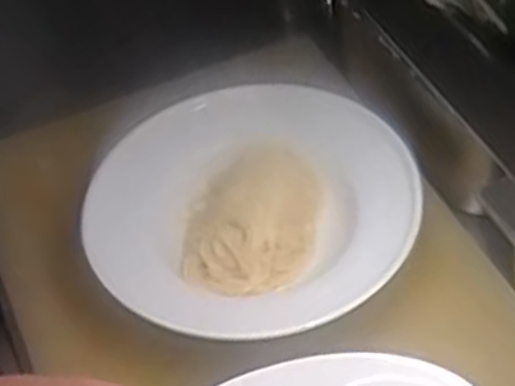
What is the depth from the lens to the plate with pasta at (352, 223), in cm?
66.5
